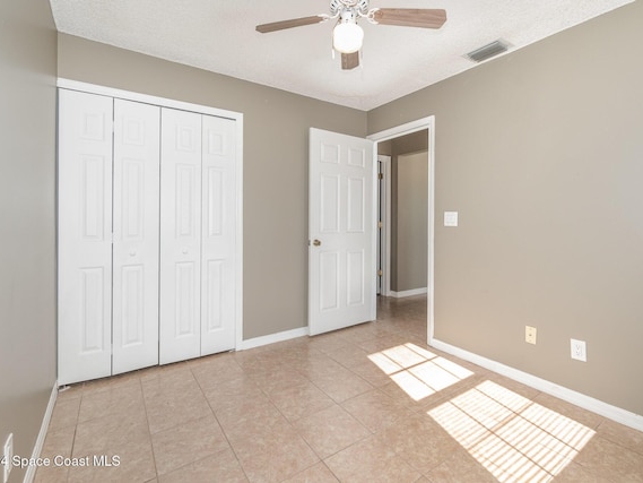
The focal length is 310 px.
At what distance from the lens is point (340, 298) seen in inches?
137

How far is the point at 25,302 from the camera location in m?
1.45

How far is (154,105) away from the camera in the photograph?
2.58m

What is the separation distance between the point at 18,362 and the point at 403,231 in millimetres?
4682

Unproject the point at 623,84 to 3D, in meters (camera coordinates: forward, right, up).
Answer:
(1.86, 1.84, 0.96)

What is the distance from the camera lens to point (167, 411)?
6.61ft

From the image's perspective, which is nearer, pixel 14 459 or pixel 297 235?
pixel 14 459

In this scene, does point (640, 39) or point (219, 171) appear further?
point (219, 171)

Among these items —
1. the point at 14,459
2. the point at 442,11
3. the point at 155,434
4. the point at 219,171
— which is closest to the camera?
the point at 14,459

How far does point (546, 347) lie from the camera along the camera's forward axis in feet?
7.32

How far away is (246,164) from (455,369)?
2599 millimetres

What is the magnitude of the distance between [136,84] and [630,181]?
139 inches

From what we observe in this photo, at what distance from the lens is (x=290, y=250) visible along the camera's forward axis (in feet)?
10.8

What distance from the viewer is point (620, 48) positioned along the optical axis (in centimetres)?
187

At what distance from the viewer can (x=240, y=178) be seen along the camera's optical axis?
9.67 ft

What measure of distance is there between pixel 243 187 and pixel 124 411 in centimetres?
193

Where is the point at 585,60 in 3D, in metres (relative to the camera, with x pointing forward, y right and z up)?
(2.02, 1.75, 1.19)

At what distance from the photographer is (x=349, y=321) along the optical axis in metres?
3.57

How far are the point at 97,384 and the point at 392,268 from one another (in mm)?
4040

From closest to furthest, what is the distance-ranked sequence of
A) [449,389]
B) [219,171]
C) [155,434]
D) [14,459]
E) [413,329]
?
[14,459]
[155,434]
[449,389]
[219,171]
[413,329]

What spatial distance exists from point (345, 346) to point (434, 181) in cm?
182

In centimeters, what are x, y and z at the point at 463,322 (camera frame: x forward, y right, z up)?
(278, 128, -73)

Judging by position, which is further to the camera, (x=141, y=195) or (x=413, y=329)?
(x=413, y=329)
